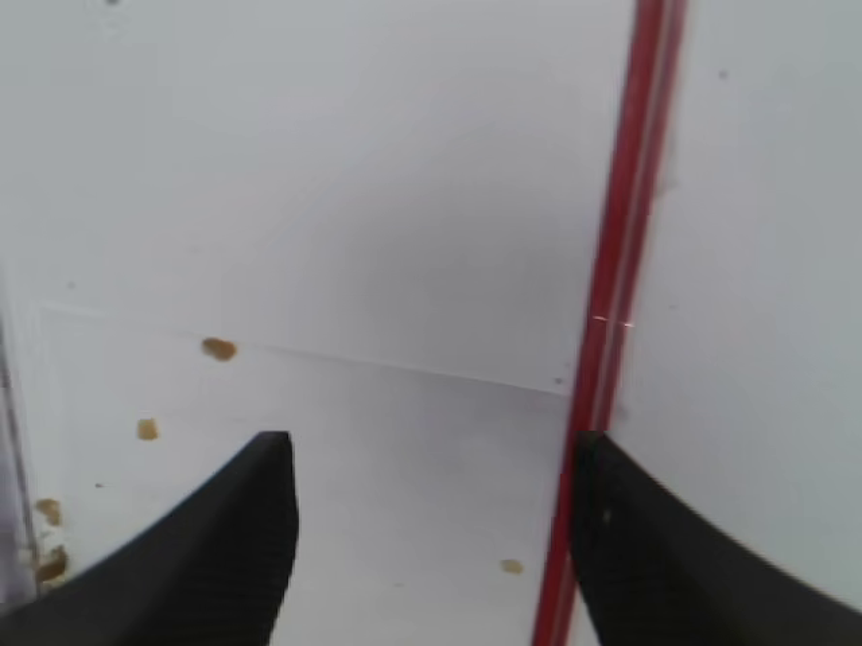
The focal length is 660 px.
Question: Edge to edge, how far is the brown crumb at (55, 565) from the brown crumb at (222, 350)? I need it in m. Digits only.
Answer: 0.085

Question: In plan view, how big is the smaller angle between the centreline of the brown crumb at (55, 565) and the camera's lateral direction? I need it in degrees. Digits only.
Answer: 46

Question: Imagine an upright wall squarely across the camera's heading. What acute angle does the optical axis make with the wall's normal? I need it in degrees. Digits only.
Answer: 68

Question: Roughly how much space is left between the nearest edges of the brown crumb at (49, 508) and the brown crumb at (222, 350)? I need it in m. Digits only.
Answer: 0.071

